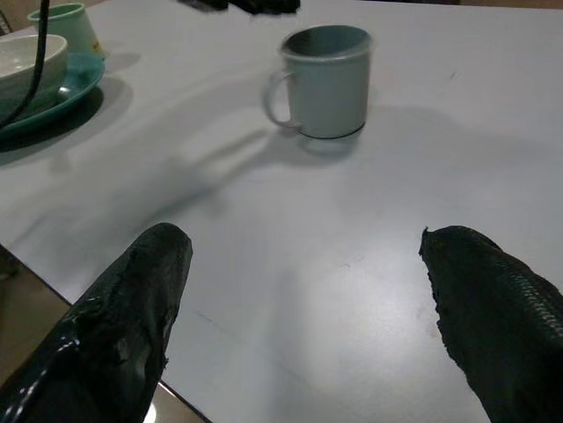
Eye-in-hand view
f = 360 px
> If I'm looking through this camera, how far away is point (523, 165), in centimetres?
27.6 cm.
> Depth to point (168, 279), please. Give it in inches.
3.2 in.
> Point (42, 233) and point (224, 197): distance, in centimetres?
15.2 cm.
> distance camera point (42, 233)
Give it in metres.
0.295 m.
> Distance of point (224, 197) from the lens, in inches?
11.7 in.
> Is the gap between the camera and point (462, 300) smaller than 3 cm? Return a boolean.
False
